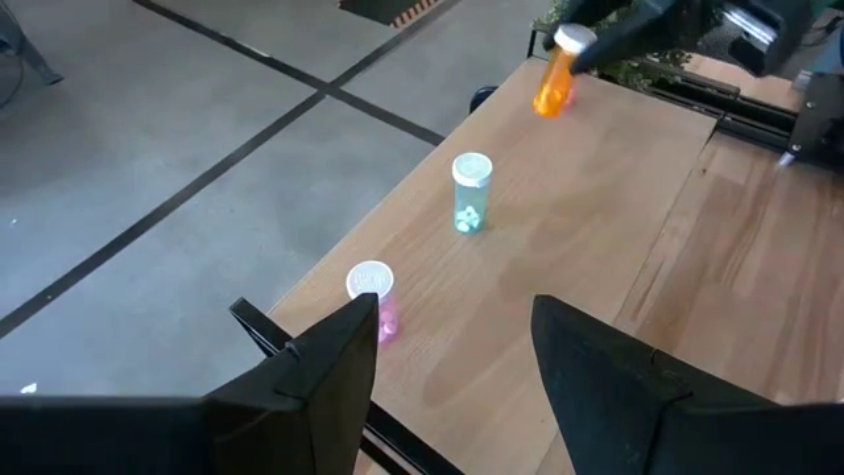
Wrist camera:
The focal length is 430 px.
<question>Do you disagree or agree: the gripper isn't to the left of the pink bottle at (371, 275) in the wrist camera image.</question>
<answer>agree</answer>
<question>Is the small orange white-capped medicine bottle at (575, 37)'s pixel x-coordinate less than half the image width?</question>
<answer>no</answer>
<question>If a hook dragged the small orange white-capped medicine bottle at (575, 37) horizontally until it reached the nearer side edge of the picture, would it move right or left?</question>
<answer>right</answer>
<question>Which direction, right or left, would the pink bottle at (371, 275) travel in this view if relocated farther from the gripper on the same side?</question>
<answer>left</answer>
